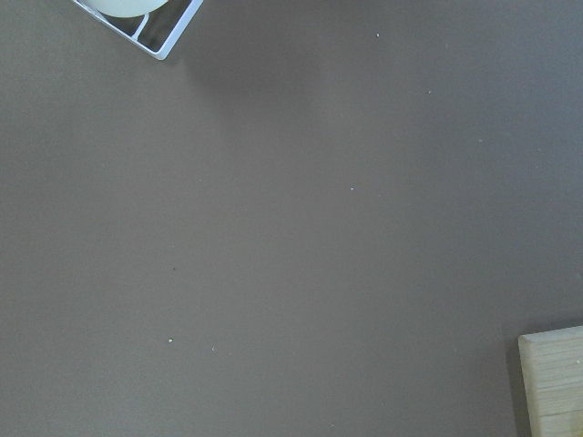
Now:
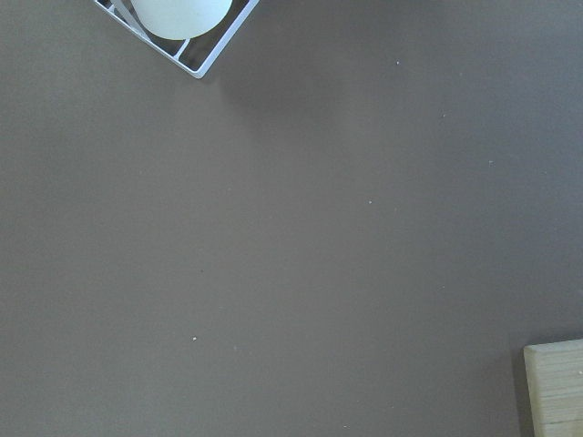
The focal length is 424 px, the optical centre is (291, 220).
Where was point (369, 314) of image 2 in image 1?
[354, 308]
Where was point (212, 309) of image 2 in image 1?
[187, 310]
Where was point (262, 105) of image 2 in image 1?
[232, 86]
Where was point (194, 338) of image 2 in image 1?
[170, 339]
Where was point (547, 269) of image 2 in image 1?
[543, 254]
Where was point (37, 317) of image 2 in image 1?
[2, 324]
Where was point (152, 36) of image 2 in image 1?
[107, 16]
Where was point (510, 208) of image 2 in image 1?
[502, 189]
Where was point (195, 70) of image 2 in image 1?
[156, 51]
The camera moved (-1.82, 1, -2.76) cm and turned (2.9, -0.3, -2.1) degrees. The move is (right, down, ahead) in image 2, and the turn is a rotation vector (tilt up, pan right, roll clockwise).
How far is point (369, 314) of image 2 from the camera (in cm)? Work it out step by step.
Match in image 1: (354, 308)
Lens distortion: small
With the camera's turn undone = (354, 308) rotated by (-2.9, 0.3, 2.1) degrees = (353, 333)
Disparity in y = 333 − 314 = 19 px
Pixels from centre = 333 − 220 = 113 px
Depth = (focal length × move down − pixels from centre × move ahead) / disparity = (424 × 1 − 113 × (-2.76)) / 19 = (424 − (-311.88)) / 19 = 735.88 / 19 = 38.7 cm
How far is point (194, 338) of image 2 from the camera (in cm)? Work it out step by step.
Match in image 1: (170, 339)
Lens distortion: small
With the camera's turn undone = (170, 339) rotated by (-2.9, 0.3, 2.1) degrees = (166, 358)
Disparity in x = 166 − 194 = -28 px
Pixels from centre = 166 − 291 = -125 px
Depth = (focal length × move right − pixels from centre × move ahead) / disparity = (424 × (-1.82) − (-125) × (-2.76)) / (-28) = (-771.68 − 345) / (-28) = -1116.68 / (-28) = 39.9 cm
